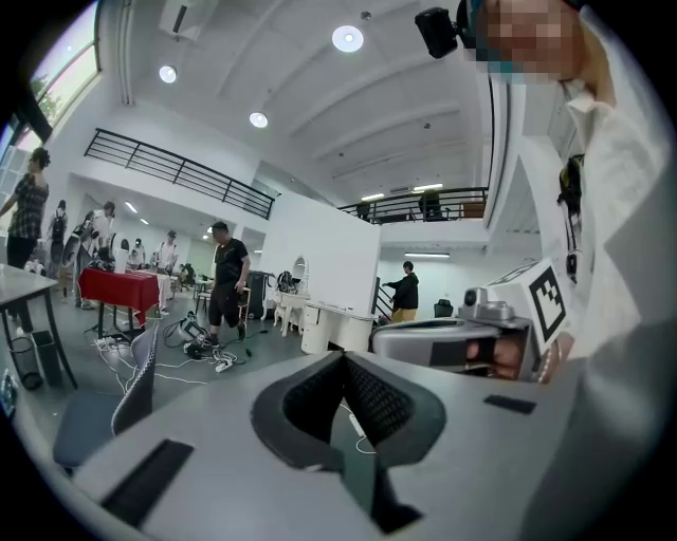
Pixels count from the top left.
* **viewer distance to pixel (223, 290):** 1.7 metres
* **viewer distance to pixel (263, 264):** 4.4 metres
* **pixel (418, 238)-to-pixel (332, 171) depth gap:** 3.0 metres
